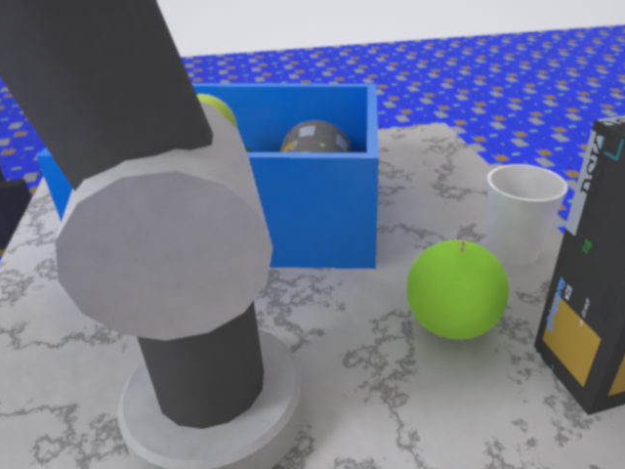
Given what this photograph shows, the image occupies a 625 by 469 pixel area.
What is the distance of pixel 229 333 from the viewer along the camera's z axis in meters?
0.30

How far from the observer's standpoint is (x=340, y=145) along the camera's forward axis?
575mm

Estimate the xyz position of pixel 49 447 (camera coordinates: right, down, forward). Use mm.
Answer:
(-178, 144, 365)

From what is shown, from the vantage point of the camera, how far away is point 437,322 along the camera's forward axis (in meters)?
0.39

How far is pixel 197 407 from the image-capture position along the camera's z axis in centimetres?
31.6

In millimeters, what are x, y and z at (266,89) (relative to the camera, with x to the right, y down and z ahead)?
(-54, -170, 614)

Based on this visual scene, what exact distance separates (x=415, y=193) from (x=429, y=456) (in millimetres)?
353

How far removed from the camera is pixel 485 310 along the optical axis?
1.254 feet

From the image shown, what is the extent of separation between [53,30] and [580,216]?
1.006ft

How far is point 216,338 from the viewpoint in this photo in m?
0.29

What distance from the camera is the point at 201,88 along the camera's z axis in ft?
2.04

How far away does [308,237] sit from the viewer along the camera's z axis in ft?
1.62

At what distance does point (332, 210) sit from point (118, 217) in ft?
0.90

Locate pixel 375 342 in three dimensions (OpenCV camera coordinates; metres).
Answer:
(0.052, 0.089, 0.427)

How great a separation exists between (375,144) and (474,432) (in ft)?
0.83

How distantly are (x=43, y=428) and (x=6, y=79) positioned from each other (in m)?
0.27

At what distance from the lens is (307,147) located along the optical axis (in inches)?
21.37
